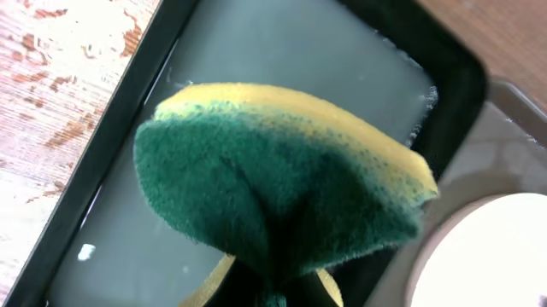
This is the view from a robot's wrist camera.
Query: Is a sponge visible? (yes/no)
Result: Yes.
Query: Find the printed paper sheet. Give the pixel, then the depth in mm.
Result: I don't see the printed paper sheet anywhere in the frame.
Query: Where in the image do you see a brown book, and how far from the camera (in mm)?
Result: This photo doesn't show any brown book.
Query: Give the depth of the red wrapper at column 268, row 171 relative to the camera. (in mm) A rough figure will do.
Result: There isn't a red wrapper in this view.
